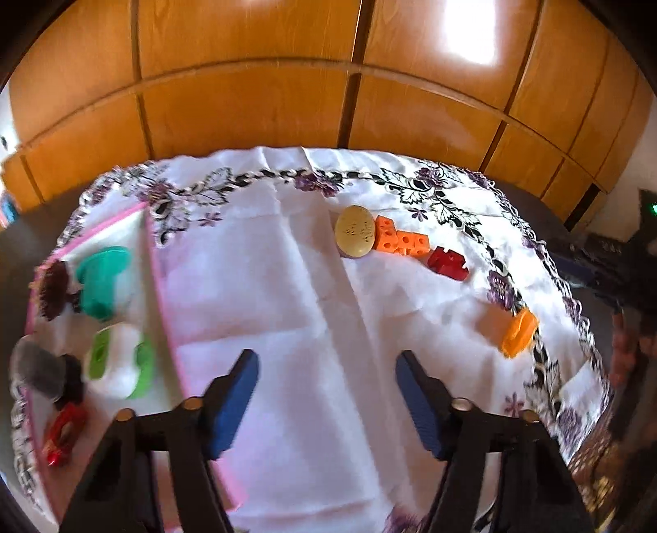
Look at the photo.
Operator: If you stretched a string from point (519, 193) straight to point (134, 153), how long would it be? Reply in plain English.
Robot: Around 88.2 cm.
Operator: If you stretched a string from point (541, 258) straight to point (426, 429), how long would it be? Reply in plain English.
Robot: Around 43.8 cm.
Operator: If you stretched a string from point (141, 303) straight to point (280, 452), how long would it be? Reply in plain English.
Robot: Around 17.2 cm.
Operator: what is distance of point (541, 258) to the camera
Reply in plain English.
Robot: It's roughly 32.4 cm from the lens.
